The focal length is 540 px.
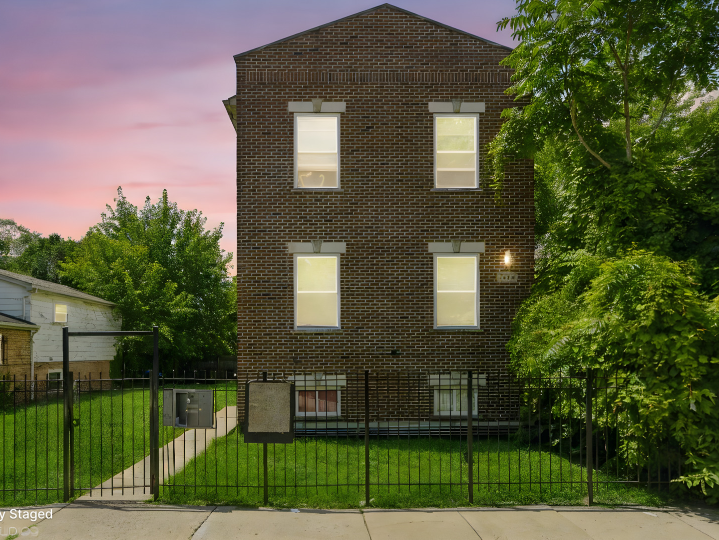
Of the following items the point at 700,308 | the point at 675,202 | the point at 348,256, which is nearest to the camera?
the point at 700,308

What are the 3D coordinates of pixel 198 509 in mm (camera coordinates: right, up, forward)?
(-2202, -3277, 7349)

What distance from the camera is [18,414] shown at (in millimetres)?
15351

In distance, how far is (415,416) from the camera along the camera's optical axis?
12684mm

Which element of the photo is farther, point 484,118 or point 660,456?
point 484,118

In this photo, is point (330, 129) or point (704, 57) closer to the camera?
point (704, 57)

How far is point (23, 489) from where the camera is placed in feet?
25.1

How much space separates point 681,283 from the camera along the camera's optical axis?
7777mm

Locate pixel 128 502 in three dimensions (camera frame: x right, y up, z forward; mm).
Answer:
(-3256, -3270, 7505)

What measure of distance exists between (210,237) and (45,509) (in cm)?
3017

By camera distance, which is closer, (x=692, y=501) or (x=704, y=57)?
(x=692, y=501)

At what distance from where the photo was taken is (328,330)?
501 inches

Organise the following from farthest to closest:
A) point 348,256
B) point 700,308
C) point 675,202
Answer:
point 348,256 → point 675,202 → point 700,308

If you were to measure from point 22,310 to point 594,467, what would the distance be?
1954 cm

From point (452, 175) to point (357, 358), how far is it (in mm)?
4950

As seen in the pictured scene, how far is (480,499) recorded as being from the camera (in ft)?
25.7

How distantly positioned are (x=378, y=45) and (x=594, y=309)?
319 inches

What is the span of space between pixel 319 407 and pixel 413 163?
20.5 ft

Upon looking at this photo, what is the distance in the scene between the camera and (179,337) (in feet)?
95.9

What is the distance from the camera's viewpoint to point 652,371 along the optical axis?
7931 mm

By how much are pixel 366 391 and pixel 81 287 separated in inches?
1027

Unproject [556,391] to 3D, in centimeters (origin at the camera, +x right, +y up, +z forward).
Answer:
(385, -237, 1072)

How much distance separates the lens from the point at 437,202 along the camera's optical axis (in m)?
13.0
